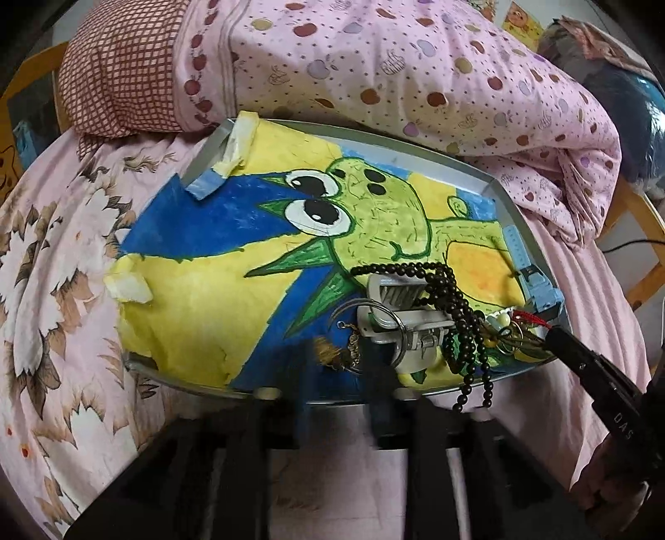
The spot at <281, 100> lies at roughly 0.193m from the camera.
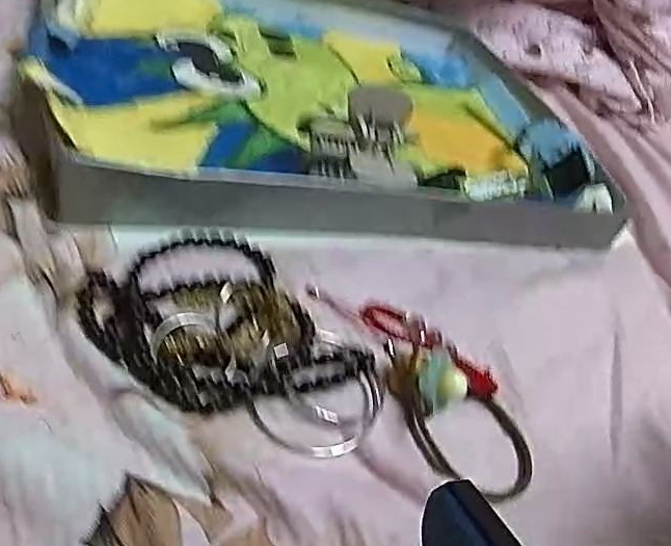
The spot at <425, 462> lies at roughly 0.212m from the camera.
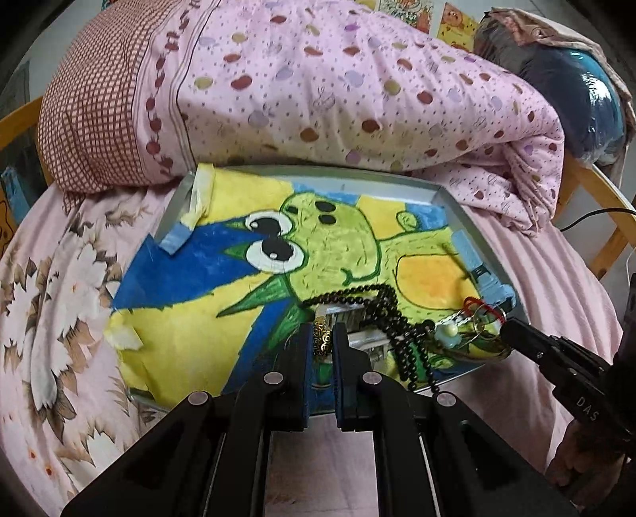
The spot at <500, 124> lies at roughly 0.206m from the camera.
